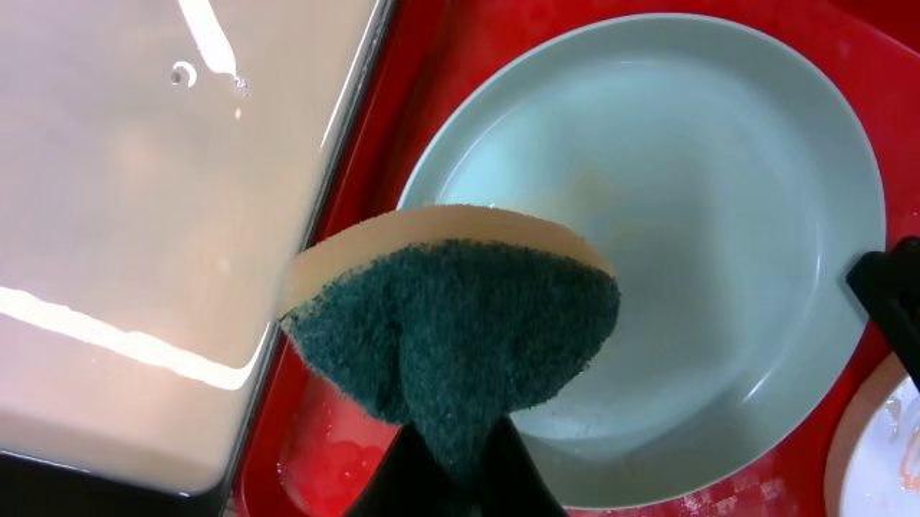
To move the white plate near (663,134) farther from the frame's centre, would a left or right pan of the camera help?
=> left
To slide the white plate near (663,134) to the horizontal centre of the photo, which way should it move, right or left?
=> left
